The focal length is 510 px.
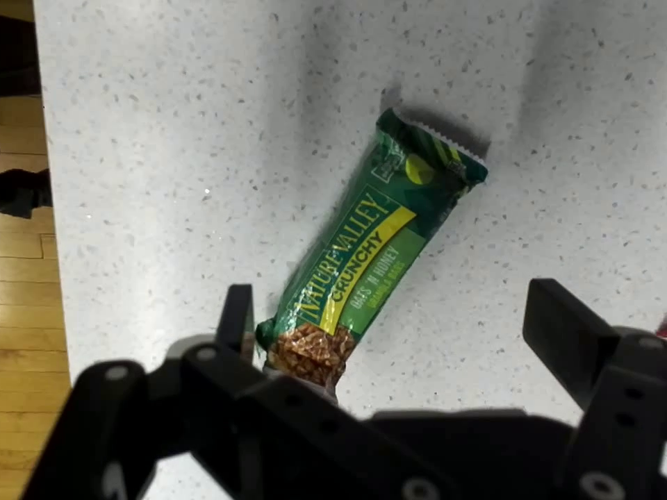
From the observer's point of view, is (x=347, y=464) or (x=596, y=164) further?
(x=596, y=164)

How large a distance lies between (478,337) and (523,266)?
0.142 feet

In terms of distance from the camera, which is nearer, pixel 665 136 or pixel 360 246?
pixel 360 246

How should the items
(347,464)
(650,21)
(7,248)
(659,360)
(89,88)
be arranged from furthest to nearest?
(7,248) → (650,21) → (89,88) → (659,360) → (347,464)

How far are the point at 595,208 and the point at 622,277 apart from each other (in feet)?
0.137

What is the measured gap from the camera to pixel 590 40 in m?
0.227

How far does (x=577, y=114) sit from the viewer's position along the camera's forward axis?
9.36 inches

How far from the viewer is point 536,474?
8.5cm

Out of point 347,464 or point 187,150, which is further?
point 187,150

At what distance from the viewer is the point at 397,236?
0.220 meters

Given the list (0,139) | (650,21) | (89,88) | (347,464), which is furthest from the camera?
(0,139)

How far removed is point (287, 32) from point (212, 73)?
36 mm

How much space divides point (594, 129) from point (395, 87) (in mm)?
94

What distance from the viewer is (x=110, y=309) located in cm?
24.2

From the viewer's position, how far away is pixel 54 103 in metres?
0.208

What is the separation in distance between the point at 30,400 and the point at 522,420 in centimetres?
145.1

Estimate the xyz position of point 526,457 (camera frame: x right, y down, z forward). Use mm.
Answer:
(32, 35, 88)

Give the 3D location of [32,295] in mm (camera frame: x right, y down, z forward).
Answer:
(-716, 108, 1156)

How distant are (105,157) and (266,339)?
11.1 centimetres

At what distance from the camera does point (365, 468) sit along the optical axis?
0.074m

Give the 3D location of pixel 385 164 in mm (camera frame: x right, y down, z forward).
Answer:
(21, -36, 214)

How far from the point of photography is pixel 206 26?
0.675ft

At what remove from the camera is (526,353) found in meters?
0.277
